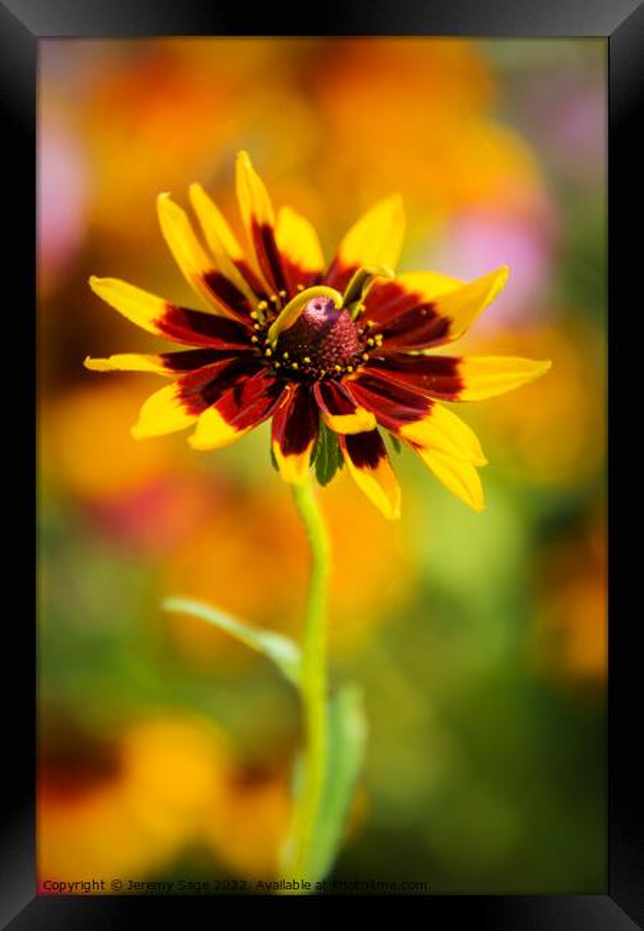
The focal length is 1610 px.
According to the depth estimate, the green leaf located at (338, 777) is 28 cm from the camera.
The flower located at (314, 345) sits 25 cm from the camera.
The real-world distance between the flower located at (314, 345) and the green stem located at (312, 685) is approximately 6 cm.
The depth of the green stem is 28 cm.
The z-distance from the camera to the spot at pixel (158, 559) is 28 cm.
